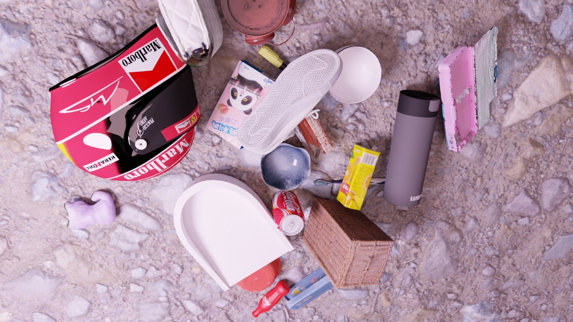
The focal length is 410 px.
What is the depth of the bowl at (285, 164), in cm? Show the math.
Edge pixels: (260, 166), (310, 166)
Real span parallel to the image plane ≈ 10.7 cm
Apparent span = 310 − 260 = 50 px
Depth = focal length × real span / apparent span = 410 × 10.7 / 50 = 87.7 cm
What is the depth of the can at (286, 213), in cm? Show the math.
Edge pixels: (280, 191), (295, 235)
Real span parallel to the image plane ≈ 10.2 cm
Apparent span = √((295 − 280)² + (235 − 191)²) = 46 px
Depth = focal length × real span / apparent span = 410 × 10.2 / 46 = 90.9 cm
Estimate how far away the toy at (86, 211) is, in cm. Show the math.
Edge pixels: (66, 213), (114, 204)
Real span parallel to the image plane ≈ 10.3 cm
Apparent span = √((114 − 66)² + (213 − 204)²) = 49 px
Depth = focal length × real span / apparent span = 410 × 10.3 / 49 = 86.2 cm
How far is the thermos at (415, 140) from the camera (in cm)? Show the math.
Edge pixels: (421, 91), (401, 206)
Real span parallel to the image plane ≈ 25.3 cm
Apparent span = √((421 − 401)² + (206 − 91)²) = 117 px
Depth = focal length × real span / apparent span = 410 × 25.3 / 117 = 88.7 cm
